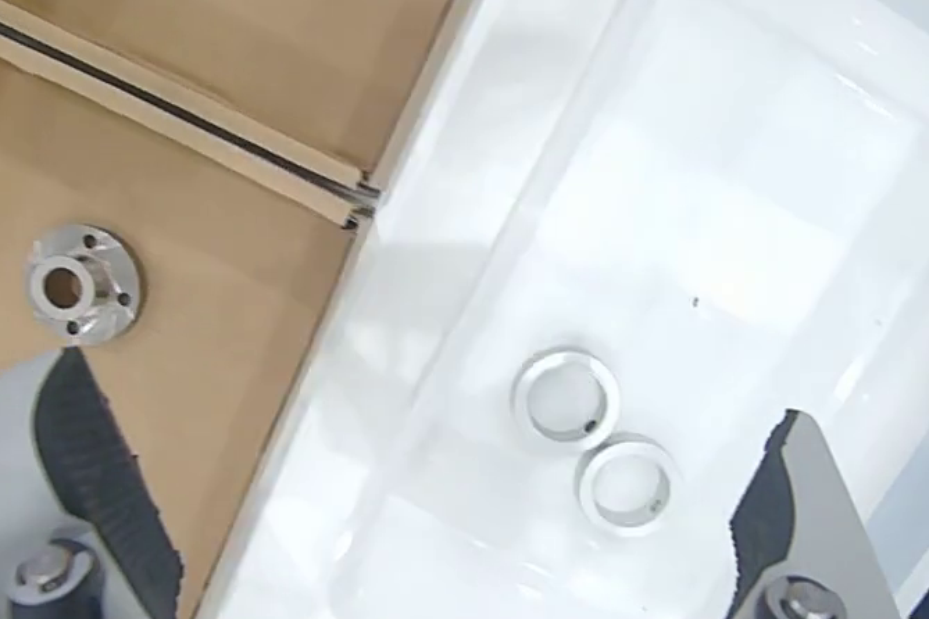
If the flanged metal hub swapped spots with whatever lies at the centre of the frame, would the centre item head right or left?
left
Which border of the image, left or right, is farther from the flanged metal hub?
right
